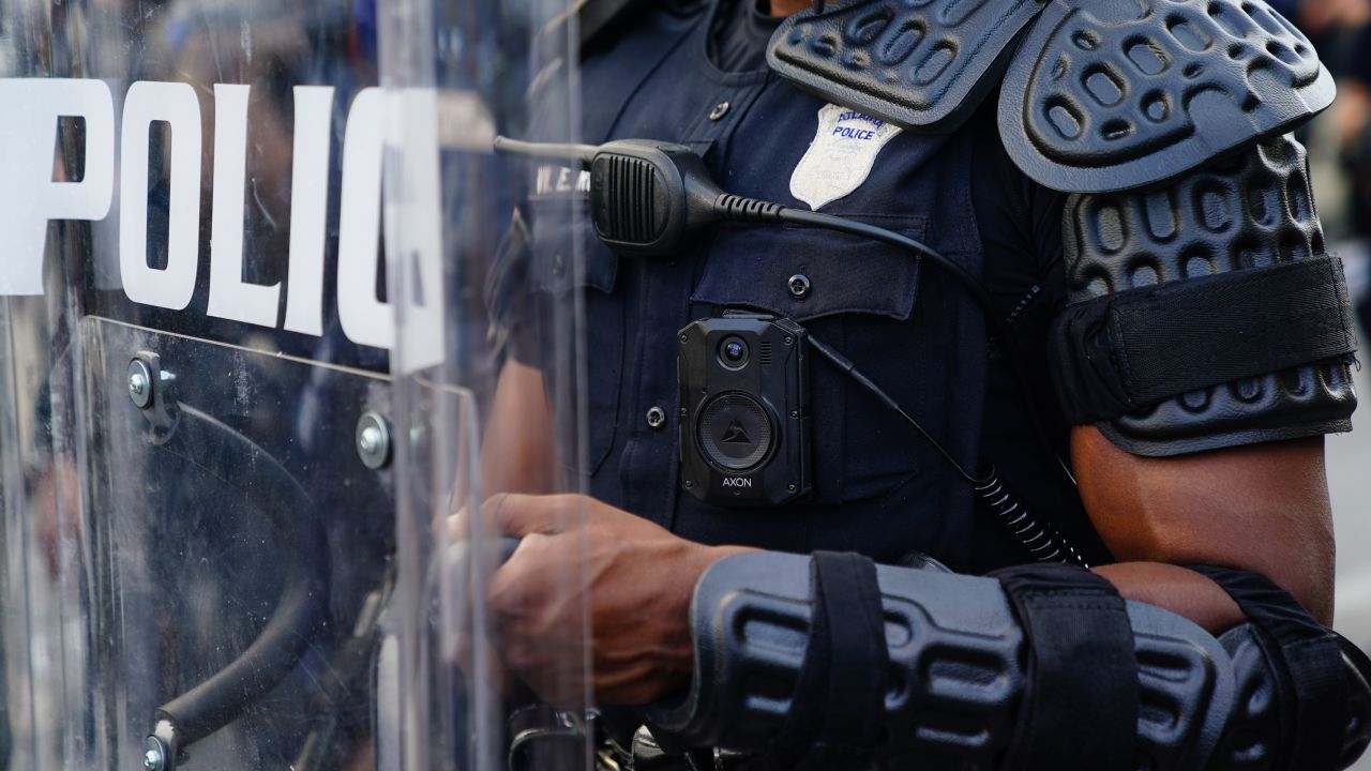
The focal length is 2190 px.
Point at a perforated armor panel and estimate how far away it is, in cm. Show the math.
Pixel: (927, 668)
Edges: (696, 648), (1232, 693)
Size in pixels = √((1232 - 696)² + (693 - 648)²) = 538 px
Physical size ≈ 25.0 cm
Distance from the camera = focal length · physical size / size in pixels = 2190 · 25.0 / 538 = 101.8 cm
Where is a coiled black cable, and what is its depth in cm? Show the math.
Pixel: (1023, 522)
Edges: (978, 482), (1088, 567)
Size in pixels = √((1088 - 978)² + (567 - 482)²) = 139 px
Physical size ≈ 7.4 cm
Distance from the camera = focal length · physical size / size in pixels = 2190 · 7.4 / 139 = 116.6 cm
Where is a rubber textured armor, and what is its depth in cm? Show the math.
Pixel: (1190, 250)
Edges: (1185, 179), (1237, 442)
Size in pixels = √((1237 - 1185)² + (442 - 179)²) = 268 px
Physical size ≈ 13.2 cm
Distance from the camera = focal length · physical size / size in pixels = 2190 · 13.2 / 268 = 107.9 cm
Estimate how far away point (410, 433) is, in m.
0.853
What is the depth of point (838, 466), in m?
1.145
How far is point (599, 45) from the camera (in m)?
1.386
